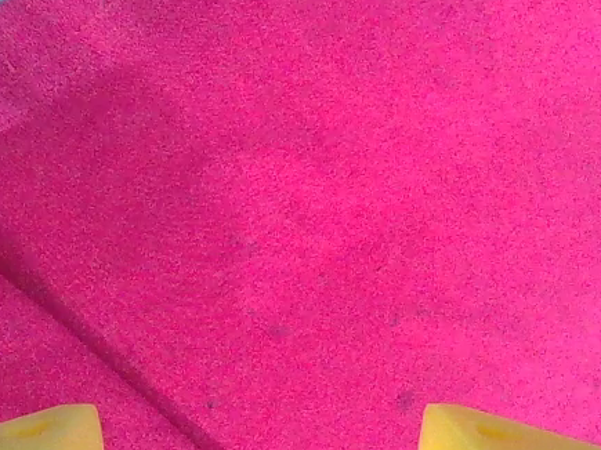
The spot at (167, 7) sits five inches from the camera.
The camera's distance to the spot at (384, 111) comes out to seven inches.
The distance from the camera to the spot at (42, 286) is six inches.
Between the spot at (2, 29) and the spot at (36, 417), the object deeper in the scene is the spot at (2, 29).
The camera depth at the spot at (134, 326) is six inches.
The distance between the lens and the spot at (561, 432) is twelve inches.
